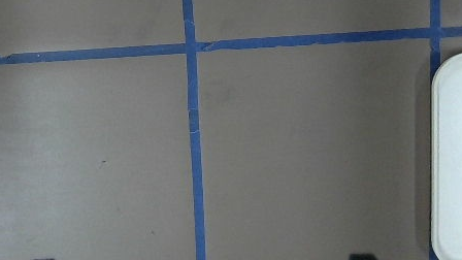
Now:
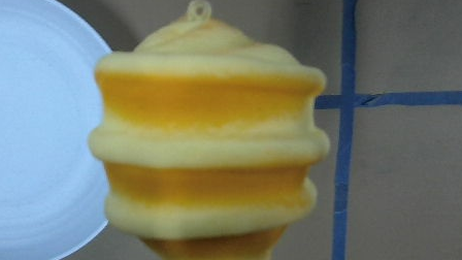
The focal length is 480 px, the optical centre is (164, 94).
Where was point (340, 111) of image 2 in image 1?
[186, 56]
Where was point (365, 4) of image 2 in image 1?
out of view
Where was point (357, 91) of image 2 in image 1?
[197, 40]
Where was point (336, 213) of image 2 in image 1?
[193, 133]
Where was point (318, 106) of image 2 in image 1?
[170, 52]
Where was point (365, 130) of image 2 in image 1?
[206, 68]
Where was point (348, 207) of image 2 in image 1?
[201, 129]
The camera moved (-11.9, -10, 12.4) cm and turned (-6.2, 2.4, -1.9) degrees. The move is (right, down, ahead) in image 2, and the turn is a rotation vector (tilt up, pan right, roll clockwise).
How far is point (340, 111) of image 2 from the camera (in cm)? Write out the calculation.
Same point in image 1: (186, 56)
Lens distortion: small
Corrected for the turn = (186, 56) rotated by (6.2, -2.4, 1.9) degrees = (168, 4)
Shift in x = 168 - 340 = -172 px
Pixels from centre = 168 - 164 = 4 px
Depth = (focal length · move right - pixels from centre · move ahead) / shift = (480 · (-11.9) - 4 · 12.4) / (-172) = (-5712 - 49.6) / (-172) = -5761.6 / (-172) = 33.5 cm
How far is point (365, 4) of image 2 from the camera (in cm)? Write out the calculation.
Same point in image 1: out of view, so can't triangulate
Estimated depth ≈ 32.1 cm
